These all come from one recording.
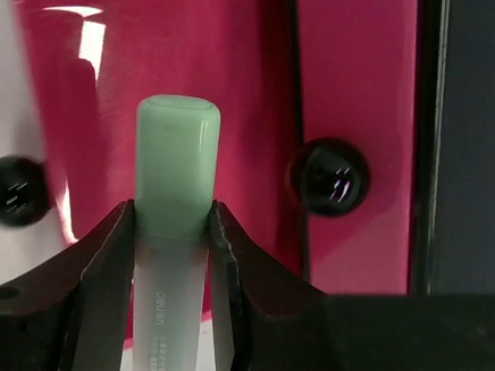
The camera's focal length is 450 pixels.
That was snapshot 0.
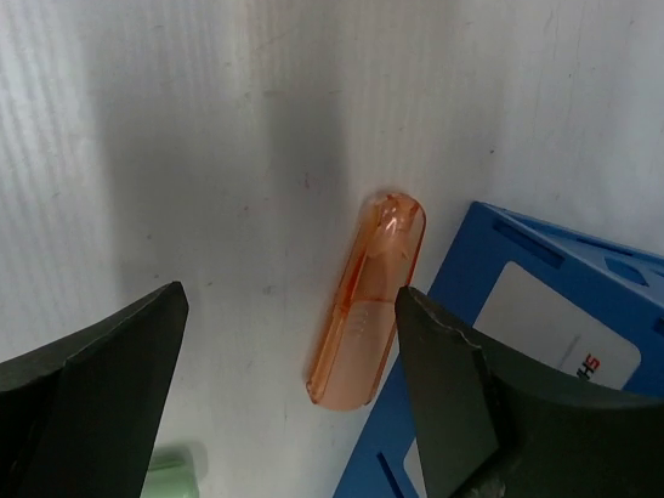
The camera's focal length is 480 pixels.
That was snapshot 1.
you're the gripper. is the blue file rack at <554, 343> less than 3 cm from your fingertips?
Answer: no
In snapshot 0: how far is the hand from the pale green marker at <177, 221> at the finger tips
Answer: Around 1.7 cm, I'd say.
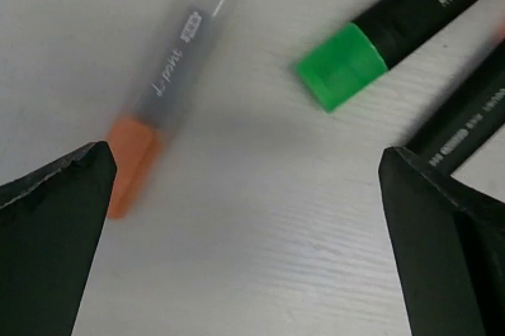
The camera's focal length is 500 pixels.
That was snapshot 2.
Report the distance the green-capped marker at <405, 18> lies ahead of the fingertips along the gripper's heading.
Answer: 7.8 cm more.
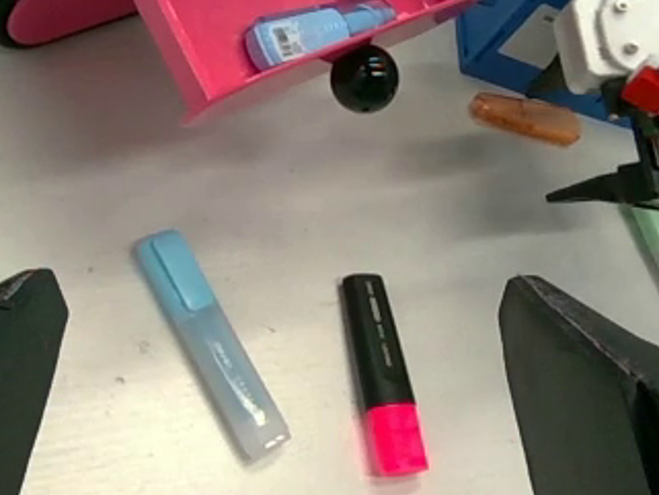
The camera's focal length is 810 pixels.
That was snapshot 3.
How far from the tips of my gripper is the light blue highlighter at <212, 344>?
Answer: 23.8 cm, roughly.
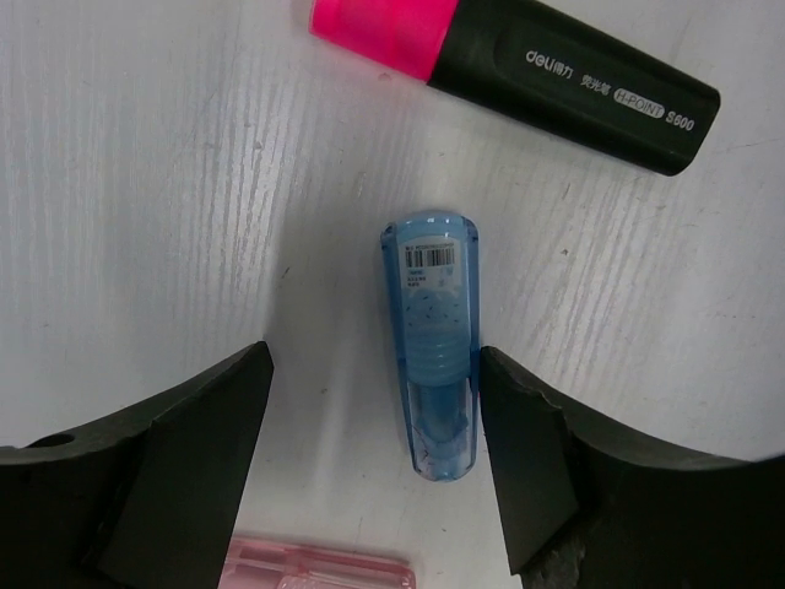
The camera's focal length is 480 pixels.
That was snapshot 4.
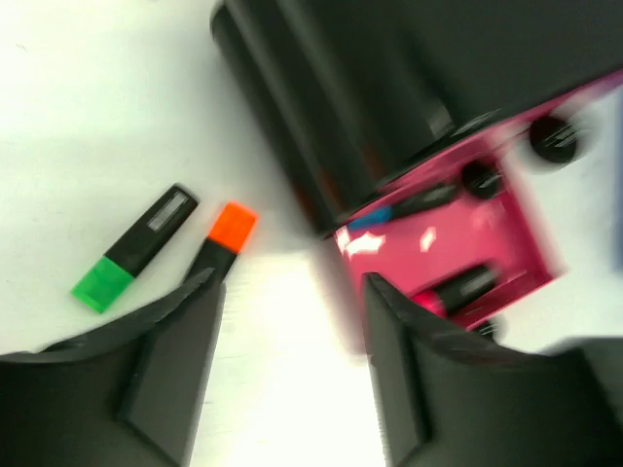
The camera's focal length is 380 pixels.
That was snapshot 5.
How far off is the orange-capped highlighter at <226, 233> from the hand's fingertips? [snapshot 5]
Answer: Roughly 14.6 cm.
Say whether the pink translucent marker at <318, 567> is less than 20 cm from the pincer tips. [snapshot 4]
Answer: yes
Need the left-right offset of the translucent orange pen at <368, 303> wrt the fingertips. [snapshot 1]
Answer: About 2.6 cm right, I think.
